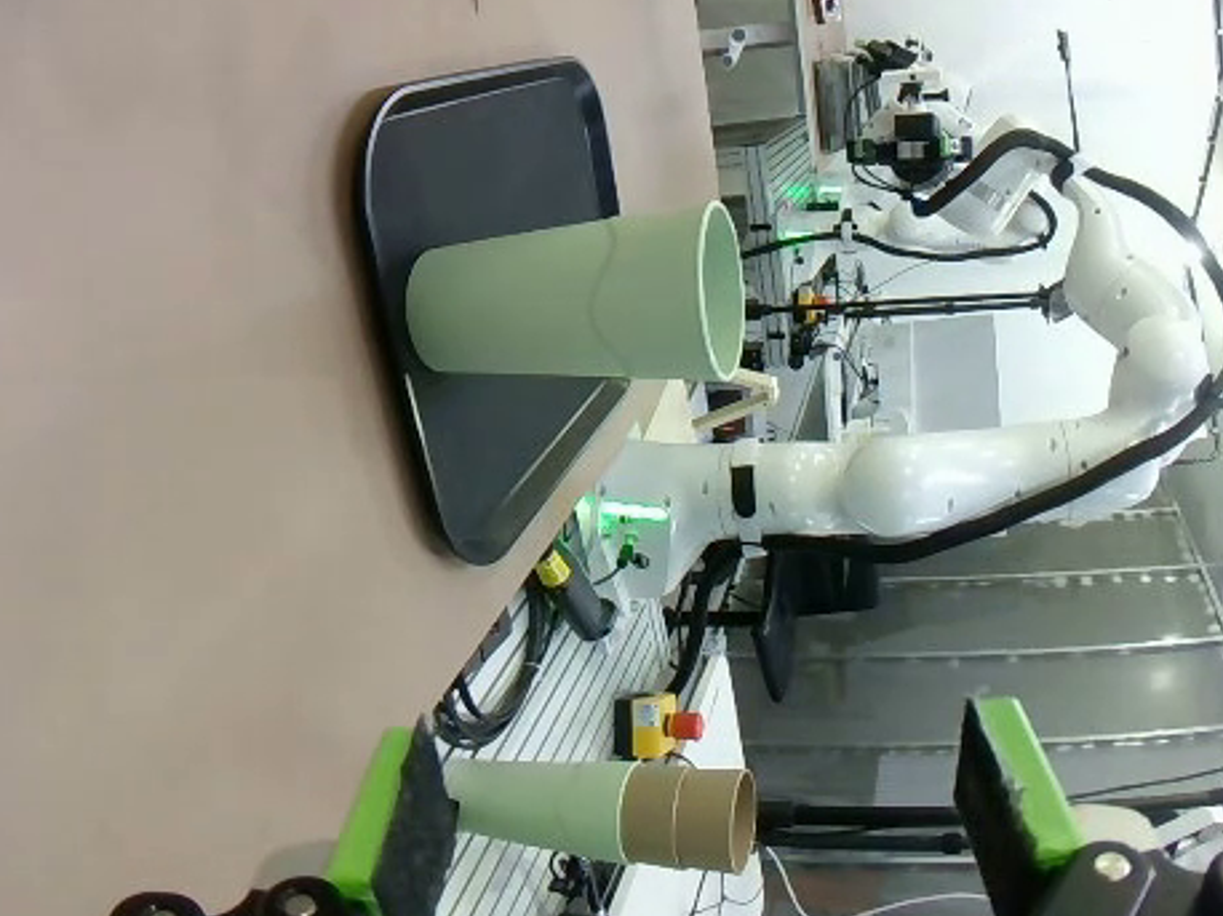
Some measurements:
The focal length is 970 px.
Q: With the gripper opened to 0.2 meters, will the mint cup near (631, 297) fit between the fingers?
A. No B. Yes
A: B
